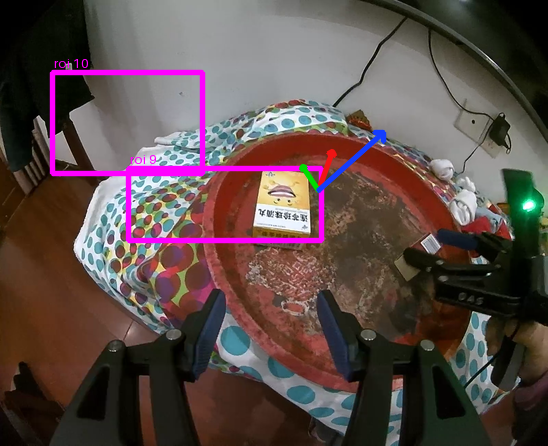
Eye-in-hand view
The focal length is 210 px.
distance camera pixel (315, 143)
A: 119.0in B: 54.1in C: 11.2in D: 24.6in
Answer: C
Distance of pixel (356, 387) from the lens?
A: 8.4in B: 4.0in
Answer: B
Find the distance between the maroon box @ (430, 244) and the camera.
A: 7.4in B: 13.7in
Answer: A
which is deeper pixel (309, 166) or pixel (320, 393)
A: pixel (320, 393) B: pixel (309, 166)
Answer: B
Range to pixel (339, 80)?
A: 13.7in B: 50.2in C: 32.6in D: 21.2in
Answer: A
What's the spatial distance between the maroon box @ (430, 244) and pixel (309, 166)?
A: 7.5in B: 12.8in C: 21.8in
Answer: A
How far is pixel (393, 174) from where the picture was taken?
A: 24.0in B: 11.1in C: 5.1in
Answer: B
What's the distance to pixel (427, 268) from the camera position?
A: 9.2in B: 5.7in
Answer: B
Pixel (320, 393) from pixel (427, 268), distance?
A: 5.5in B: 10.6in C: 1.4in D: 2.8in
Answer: A
